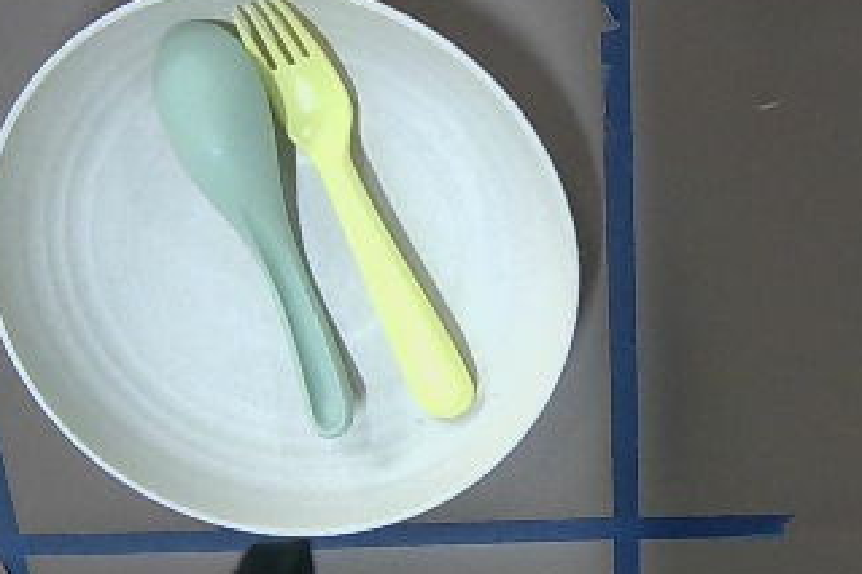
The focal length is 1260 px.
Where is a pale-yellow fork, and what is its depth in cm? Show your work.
Position in the image: (359, 241)
Edge pixels: (267, 0), (462, 414)
Size in pixels = sqrt((462 - 267)^2 + (414 - 0)^2) = 458 px
Actual size ≈ 15.7 cm
Depth = focal length * actual size / size in pixels = 1260 * 15.7 / 458 = 43.2 cm
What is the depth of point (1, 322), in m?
0.424
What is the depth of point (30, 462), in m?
0.477
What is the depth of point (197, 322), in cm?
45.5
